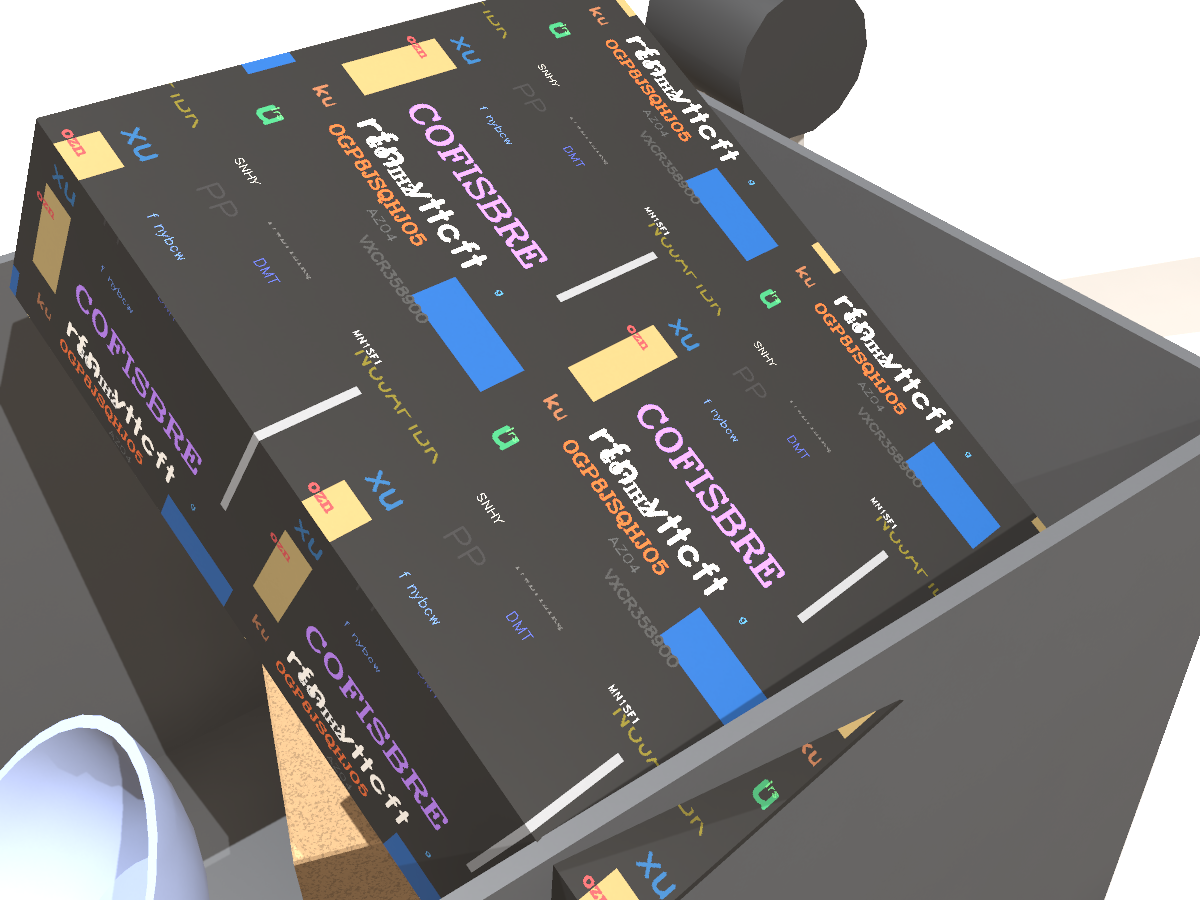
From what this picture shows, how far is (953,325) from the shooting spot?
410mm

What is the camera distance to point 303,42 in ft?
3.502

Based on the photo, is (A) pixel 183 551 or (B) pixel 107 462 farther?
(A) pixel 183 551

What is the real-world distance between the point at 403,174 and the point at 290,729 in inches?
7.55

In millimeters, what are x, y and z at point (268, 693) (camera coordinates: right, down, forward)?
(-102, 75, 429)

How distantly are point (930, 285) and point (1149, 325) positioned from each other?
390 mm

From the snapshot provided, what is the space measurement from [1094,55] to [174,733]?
32.29 inches

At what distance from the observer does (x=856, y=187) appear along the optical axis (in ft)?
1.382

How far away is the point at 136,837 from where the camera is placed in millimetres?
334

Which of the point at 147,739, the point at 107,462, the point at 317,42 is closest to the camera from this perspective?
the point at 107,462

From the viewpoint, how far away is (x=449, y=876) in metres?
0.271

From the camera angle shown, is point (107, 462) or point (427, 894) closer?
point (427, 894)

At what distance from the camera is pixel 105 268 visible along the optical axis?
0.892 ft

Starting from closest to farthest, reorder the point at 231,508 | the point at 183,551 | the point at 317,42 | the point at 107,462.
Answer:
the point at 231,508, the point at 107,462, the point at 183,551, the point at 317,42

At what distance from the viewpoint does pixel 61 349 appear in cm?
30.5

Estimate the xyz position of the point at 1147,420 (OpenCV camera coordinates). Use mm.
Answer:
(143, -8, 364)

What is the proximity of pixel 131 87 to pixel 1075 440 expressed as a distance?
0.823 metres

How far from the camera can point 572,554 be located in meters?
0.272

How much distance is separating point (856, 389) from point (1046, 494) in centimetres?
10.8

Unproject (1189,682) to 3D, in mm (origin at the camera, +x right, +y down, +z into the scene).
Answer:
(234, 92, 552)

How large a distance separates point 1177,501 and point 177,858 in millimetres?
236

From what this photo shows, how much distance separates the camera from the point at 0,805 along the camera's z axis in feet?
1.115

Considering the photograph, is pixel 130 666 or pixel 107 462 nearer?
pixel 107 462
